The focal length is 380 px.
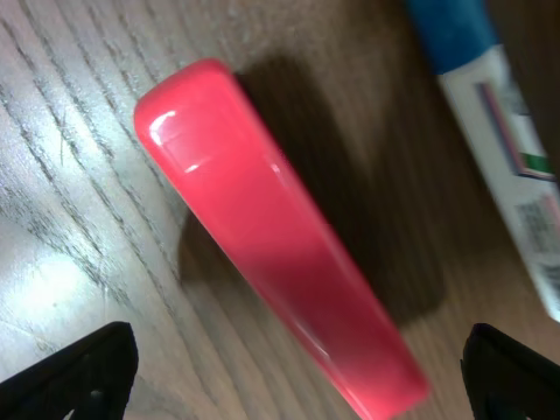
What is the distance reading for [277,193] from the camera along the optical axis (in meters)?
0.07

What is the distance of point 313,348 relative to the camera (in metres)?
0.09

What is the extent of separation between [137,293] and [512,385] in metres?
0.10

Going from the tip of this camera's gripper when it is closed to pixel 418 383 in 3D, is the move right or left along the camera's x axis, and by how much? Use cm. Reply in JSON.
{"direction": "right", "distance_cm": 3.4}

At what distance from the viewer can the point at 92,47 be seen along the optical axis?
9.7 centimetres

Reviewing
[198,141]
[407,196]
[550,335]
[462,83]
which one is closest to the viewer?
[198,141]

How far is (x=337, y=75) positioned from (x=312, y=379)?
0.10 m

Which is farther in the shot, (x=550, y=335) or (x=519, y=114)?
(x=550, y=335)

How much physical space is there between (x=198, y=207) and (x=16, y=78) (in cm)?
6.5

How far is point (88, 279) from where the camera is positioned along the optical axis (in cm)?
11.7

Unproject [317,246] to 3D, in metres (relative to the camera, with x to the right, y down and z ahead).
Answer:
(0.008, 0.008, 0.080)

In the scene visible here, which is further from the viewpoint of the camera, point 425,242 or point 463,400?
point 463,400

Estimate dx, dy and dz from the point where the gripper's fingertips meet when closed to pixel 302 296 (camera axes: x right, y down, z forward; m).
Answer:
(0.002, -0.014, -0.010)

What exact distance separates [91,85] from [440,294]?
0.12 meters

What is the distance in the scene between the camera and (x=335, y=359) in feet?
0.31

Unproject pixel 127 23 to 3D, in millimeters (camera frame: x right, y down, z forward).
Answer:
(-38, -46, 96)

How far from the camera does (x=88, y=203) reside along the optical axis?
0.358 feet

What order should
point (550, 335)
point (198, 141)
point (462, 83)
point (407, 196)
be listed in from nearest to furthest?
1. point (198, 141)
2. point (462, 83)
3. point (407, 196)
4. point (550, 335)

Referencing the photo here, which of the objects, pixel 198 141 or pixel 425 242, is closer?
pixel 198 141

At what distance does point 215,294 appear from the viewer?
12.1 cm

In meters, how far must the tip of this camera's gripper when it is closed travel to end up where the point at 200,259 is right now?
0.04

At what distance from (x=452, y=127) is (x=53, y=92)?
4.30 inches

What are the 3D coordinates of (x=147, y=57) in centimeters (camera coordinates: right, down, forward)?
(-3.4, -3.9, 9.8)

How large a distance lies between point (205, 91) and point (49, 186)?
0.07m

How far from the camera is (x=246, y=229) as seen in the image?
0.252 feet

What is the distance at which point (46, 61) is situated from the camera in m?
0.10

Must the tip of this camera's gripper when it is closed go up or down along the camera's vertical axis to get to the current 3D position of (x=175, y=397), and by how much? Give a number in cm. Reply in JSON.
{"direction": "down", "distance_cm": 3.1}
